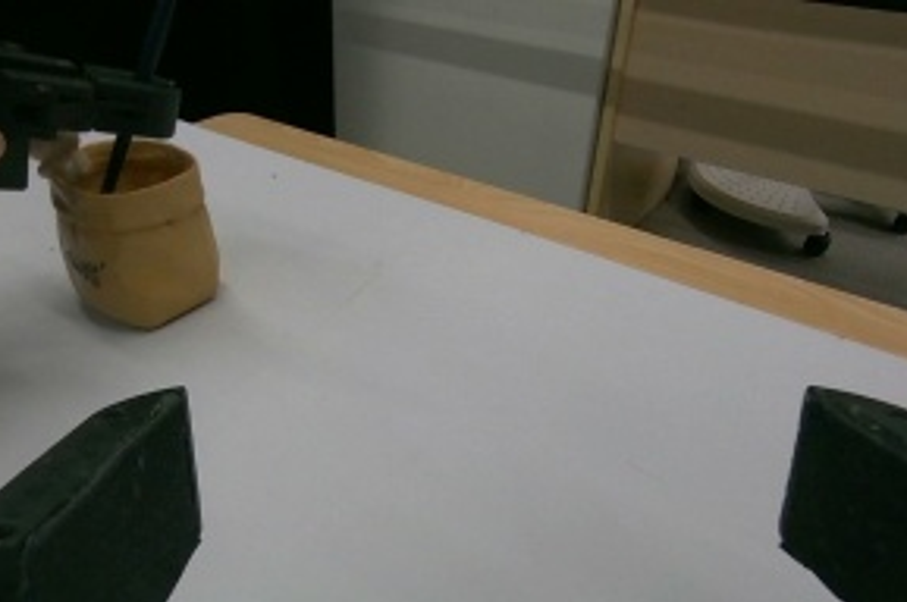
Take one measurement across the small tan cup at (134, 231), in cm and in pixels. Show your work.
Actual size ~ 7.5 cm
Endpoints: (60, 248), (208, 216)
Size in pixels = sqrt((208 - 60)**2 + (248 - 216)**2) = 151 px
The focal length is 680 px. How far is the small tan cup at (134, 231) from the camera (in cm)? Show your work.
Distance from the camera = focal length * actual size / size in pixels = 680 * 7.5 / 151 = 33.8 cm
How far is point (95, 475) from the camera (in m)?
0.071
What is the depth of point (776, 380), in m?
0.343
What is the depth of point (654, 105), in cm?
139.0
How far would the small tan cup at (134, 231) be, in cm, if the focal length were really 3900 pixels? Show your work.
Distance from the camera = focal length * actual size / size in pixels = 3900 * 7.5 / 151 = 193.7 cm
